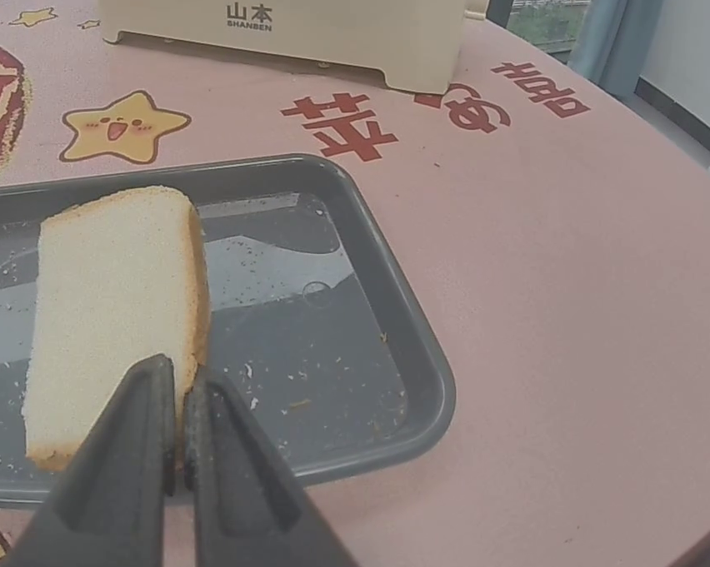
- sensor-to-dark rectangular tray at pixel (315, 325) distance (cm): 13.5
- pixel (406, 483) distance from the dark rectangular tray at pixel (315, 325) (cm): 5.0
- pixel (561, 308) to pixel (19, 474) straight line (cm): 17.2
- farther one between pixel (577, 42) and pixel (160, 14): pixel (577, 42)
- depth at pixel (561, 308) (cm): 16.2
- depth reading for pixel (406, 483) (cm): 11.8
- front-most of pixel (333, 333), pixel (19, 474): pixel (19, 474)
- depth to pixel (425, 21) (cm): 20.1
